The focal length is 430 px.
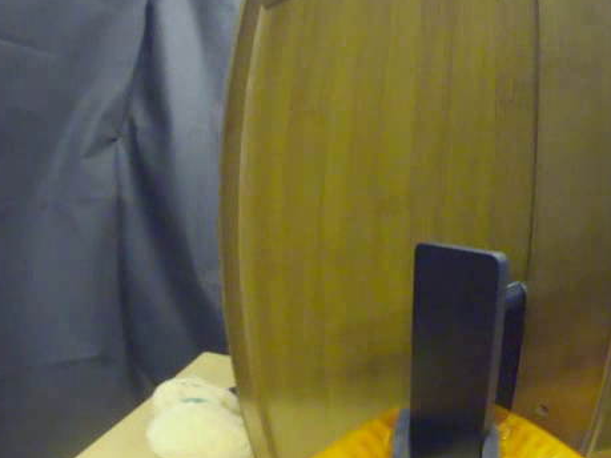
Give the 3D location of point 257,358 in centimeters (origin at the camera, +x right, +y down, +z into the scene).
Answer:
(-2.3, 6.2, 17.6)

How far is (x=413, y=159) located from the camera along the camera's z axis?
0.122 metres

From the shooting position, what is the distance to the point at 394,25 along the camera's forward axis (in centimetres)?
12.2

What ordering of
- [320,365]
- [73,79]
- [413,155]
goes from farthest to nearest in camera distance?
[73,79] → [320,365] → [413,155]

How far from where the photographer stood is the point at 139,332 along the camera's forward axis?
0.944 meters

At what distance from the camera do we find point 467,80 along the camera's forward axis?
4.29 inches

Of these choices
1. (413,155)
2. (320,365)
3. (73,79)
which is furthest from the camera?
(73,79)

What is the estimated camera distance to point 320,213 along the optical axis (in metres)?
0.145

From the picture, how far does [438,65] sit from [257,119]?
7.6cm

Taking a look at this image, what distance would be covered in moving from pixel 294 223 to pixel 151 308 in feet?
2.891

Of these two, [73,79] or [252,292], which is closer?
[252,292]

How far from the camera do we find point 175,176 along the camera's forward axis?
885 millimetres

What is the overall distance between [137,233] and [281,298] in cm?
83.9

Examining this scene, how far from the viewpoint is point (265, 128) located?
160 millimetres

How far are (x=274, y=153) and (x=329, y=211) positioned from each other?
3.4 centimetres

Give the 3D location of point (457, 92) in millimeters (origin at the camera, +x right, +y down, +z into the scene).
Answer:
(43, -45, 111)

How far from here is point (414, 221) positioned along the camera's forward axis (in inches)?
4.88

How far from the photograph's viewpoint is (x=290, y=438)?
0.173 meters

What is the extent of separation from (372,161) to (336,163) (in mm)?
14

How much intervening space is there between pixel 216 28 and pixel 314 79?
0.851m

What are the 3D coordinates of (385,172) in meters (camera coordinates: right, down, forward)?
(0.024, -0.020, 0.128)

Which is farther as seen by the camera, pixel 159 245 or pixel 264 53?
pixel 159 245
